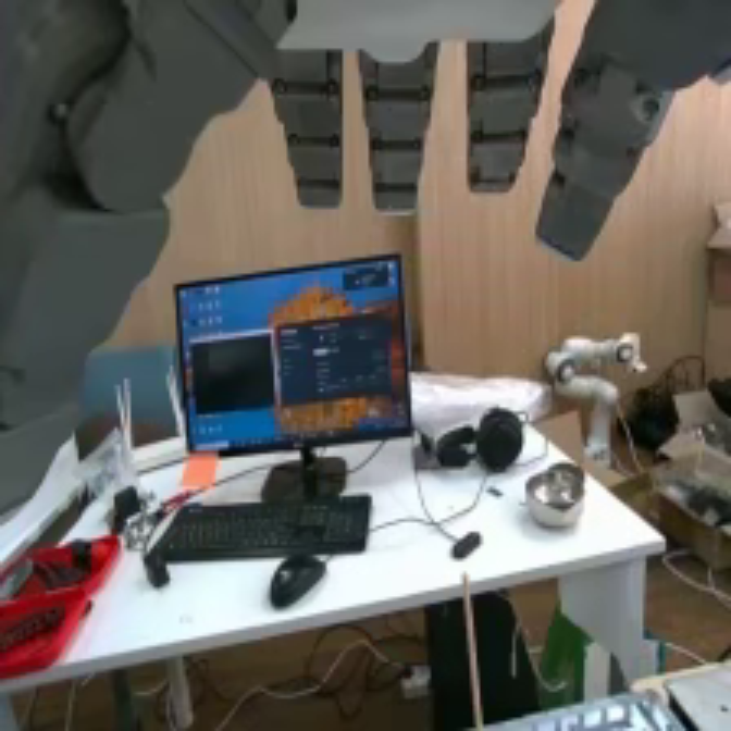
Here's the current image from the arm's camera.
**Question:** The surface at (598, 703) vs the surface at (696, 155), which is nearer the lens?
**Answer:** surface at (598, 703)

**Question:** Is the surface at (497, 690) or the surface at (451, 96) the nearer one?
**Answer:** surface at (497, 690)

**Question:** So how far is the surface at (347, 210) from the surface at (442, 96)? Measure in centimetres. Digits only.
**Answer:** 71

